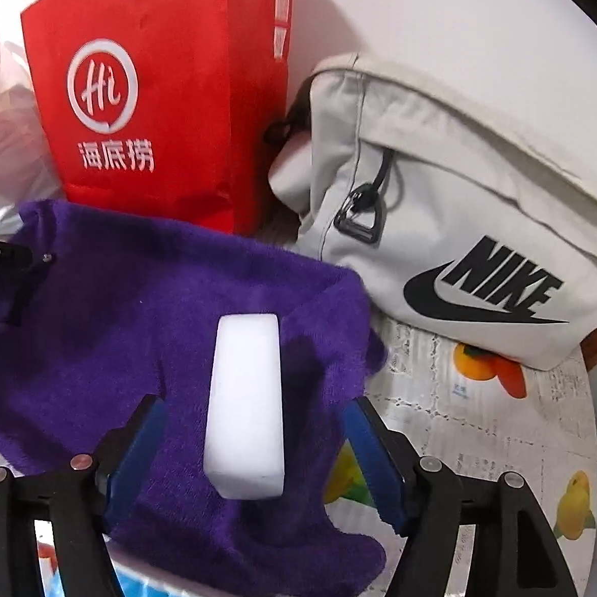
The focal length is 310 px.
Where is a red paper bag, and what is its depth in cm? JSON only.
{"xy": [161, 75], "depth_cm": 15.7}
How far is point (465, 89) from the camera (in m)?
0.123
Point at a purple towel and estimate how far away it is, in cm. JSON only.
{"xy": [50, 355], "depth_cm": 19.8}
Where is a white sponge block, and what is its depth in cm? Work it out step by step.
Pixel: (245, 412)
Opposite edges: (208, 408), (281, 406)
Apparent span = √((281 − 208)² + (408 − 406)²) = 73 px
True span ≈ 2.9 cm
Distance from the camera = focal length × true span ÷ apparent span = 310 × 2.9 ÷ 73 = 12.3 cm
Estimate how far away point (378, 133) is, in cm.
15.7
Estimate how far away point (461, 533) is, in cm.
12.7
